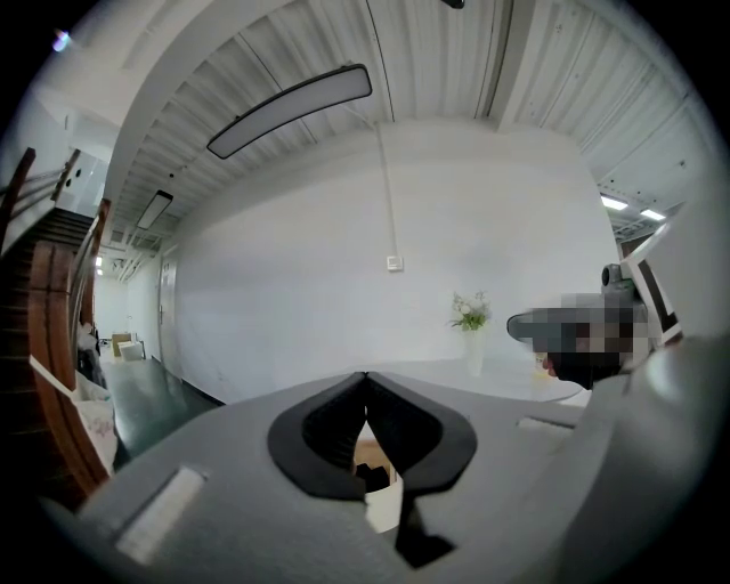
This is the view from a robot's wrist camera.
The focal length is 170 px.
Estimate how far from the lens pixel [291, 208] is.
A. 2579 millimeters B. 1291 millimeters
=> B
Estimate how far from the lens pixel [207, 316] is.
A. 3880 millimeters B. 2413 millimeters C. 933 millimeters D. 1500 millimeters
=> D
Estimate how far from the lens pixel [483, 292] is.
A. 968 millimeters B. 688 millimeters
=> B
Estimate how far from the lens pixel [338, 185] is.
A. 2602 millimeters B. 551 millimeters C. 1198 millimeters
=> C
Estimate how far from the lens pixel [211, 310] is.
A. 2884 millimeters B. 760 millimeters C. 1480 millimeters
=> C
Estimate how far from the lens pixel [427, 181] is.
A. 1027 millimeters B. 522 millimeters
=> A
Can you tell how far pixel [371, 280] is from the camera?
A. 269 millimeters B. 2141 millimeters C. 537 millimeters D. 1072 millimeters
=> D
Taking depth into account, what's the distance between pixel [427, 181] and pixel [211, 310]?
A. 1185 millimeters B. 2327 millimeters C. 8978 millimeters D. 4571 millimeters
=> B
